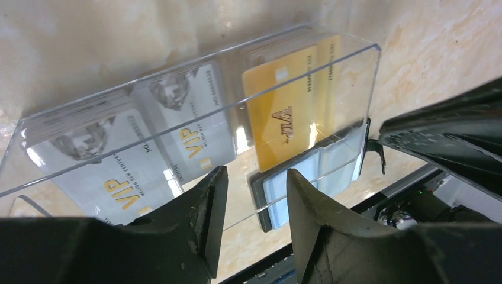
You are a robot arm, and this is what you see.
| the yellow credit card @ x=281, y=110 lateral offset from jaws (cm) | right by 2 |
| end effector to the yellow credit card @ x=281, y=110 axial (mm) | 47 |
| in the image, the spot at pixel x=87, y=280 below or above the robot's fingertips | below |
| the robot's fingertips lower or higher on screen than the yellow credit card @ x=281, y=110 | lower |
